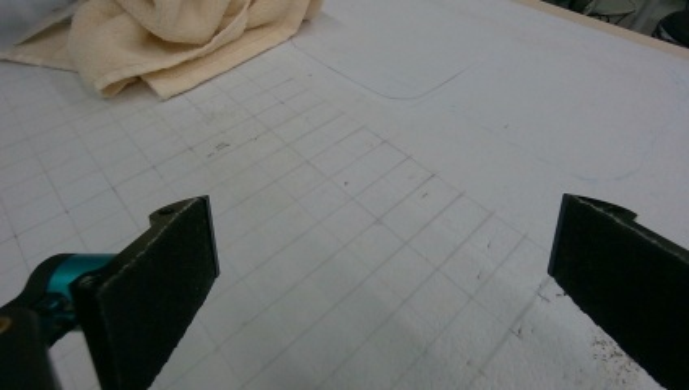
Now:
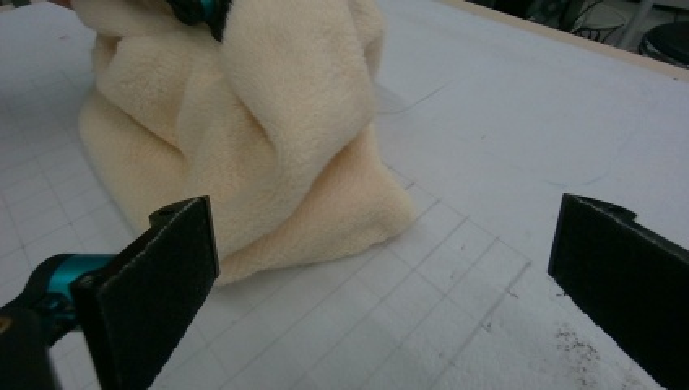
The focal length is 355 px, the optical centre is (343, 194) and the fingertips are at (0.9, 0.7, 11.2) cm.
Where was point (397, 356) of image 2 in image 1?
[422, 364]
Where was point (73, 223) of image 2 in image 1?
[70, 211]
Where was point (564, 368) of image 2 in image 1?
[602, 379]
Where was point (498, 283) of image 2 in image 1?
[527, 285]
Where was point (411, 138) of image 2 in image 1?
[430, 126]
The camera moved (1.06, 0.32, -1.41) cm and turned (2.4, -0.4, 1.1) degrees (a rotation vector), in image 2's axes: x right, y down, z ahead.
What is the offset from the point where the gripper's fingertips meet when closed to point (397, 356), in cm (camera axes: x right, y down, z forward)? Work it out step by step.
Same point in image 1: (422, 364)
Lens distortion: small
With the camera's turn undone = (422, 364) rotated by (-2.4, 0.4, -1.1) degrees = (430, 381)
Disparity in x = 430 - 397 = 33 px
Pixels from centre = 430 - 343 = 87 px
Depth = (focal length * move right - pixels from centre * move ahead) / disparity = (355 * 1.06 - 87 * (-1.41)) / 33 = (376.3 - (-122.67)) / 33 = 498.97 / 33 = 15.1 cm
Right of the camera = (x - centre x) * depth / focal length = (397 - 343) * 15.1 / 355 = 2.3 cm
Down from the camera = (y - centre y) * depth / focal length = (356 - 194) * 15.1 / 355 = 6.9 cm
From the fingertips = (right, down, depth) - fingertips = (2.3, 6.9, 15.1) - (0.9, 0.7, 11.2) = (1.4, 6.2, 3.9) cm
Is that point where the fingertips would close? no
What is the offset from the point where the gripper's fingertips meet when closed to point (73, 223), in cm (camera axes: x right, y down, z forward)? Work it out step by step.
Same point in image 1: (70, 211)
Lens distortion: small
With the camera's turn undone = (70, 211) rotated by (-2.4, 0.4, -1.1) degrees = (74, 231)
Disparity in y = 231 - 223 = 8 px, too small to triangulate
Estimated depth: about 20.0 cm
Right of the camera: about -15.4 cm
Down from the camera: about 1.7 cm
From the fingertips = (right, down, depth) - fingertips = (-15.4, 1.7, 20.0) - (0.9, 0.7, 11.2) = (-16.3, 1.0, 8.8) cm
Is that point where the fingertips would close? no
